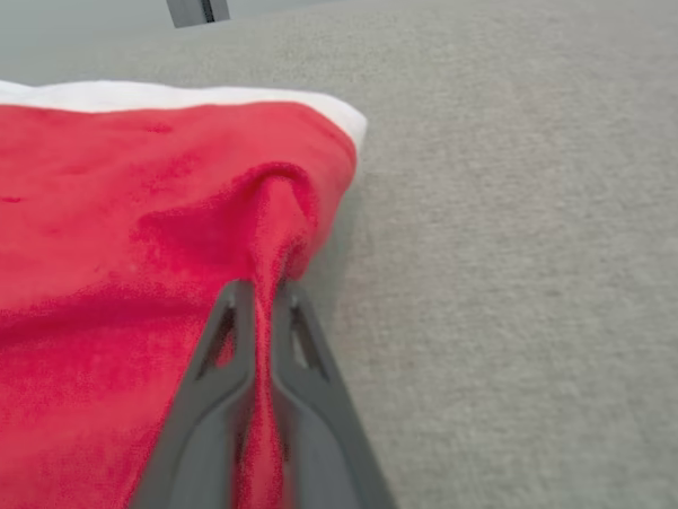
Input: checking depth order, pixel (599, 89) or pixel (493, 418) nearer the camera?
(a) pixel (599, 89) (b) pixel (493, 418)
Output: (b)
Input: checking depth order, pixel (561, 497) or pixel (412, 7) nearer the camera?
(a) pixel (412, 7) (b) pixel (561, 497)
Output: (b)
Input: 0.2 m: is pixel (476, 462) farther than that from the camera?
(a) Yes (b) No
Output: (b)
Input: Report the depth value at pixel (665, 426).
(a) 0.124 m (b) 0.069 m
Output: (a)
